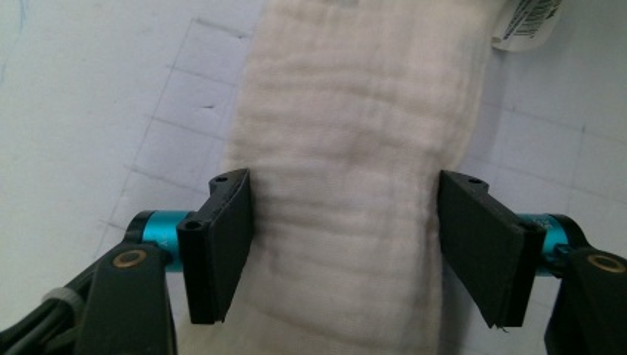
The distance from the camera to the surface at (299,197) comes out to 9 centimetres.
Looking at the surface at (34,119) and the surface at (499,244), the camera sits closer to the surface at (499,244).
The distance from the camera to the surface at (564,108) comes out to 11 centimetres.
